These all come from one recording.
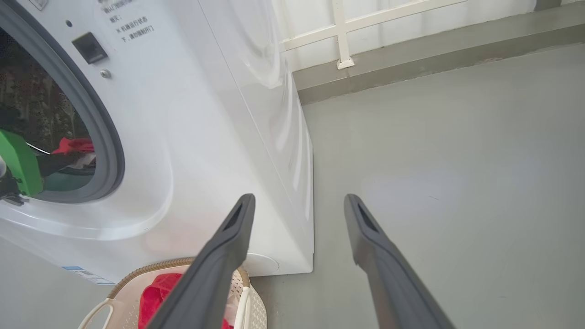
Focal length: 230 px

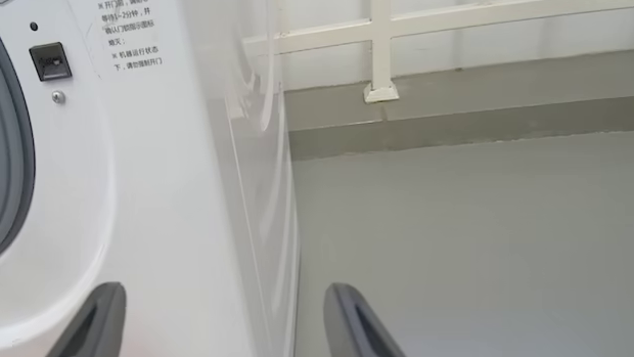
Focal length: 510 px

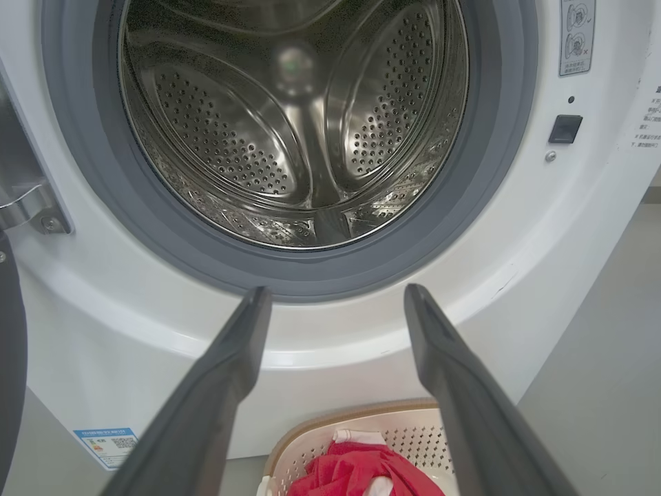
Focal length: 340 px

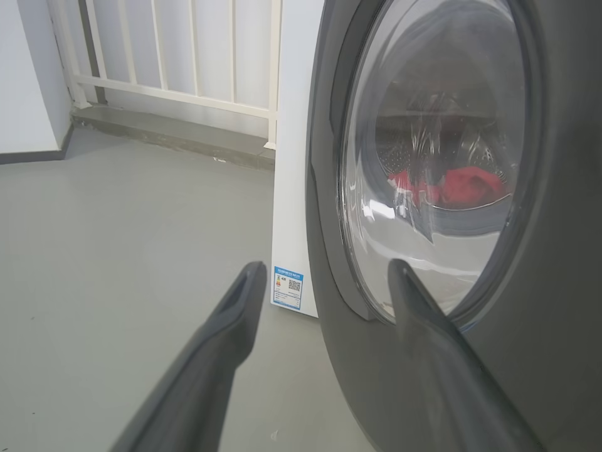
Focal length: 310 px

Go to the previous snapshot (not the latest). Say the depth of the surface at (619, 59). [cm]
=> About 22.5 centimetres from the camera.
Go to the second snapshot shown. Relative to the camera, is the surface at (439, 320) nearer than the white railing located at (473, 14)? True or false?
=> true
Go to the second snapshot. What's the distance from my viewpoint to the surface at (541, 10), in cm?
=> 109.7 centimetres or so.
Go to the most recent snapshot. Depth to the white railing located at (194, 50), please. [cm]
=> Roughly 116.0 centimetres.
